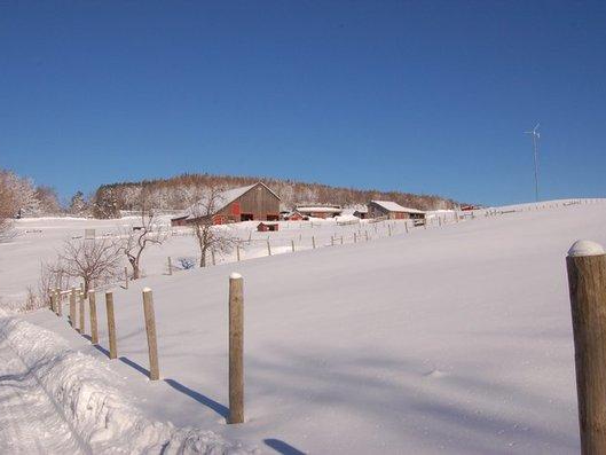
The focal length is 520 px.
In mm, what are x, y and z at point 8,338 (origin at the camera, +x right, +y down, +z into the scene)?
(-7157, 2702, 12711)

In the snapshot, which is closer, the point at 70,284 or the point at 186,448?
the point at 186,448

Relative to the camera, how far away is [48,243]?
56.1m

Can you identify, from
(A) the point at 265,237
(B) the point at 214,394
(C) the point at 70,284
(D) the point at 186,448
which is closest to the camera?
(D) the point at 186,448

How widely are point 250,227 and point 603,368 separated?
229 ft

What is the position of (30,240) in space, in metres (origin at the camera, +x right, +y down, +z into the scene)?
(-33.32, 1.55, 63.88)

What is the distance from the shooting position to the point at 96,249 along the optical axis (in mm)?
35734

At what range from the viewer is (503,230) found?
77.9ft

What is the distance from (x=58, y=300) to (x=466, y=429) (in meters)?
20.1

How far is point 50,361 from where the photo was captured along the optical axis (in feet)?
29.4

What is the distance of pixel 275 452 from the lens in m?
4.14

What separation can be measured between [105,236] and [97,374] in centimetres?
4586

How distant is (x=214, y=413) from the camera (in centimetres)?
546

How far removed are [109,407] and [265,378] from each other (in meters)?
1.81

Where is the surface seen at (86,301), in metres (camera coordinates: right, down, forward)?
(-10.35, 3.56, 24.97)

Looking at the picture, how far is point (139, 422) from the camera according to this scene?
5.24 metres

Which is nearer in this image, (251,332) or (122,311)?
(251,332)

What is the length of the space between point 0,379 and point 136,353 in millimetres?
2258

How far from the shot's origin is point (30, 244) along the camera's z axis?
2201 inches

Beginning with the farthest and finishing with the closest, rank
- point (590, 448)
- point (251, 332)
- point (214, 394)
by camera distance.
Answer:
point (251, 332)
point (214, 394)
point (590, 448)

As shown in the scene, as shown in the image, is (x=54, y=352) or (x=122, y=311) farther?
(x=122, y=311)

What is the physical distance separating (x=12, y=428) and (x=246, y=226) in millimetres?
67142

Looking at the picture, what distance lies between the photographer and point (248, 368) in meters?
7.09
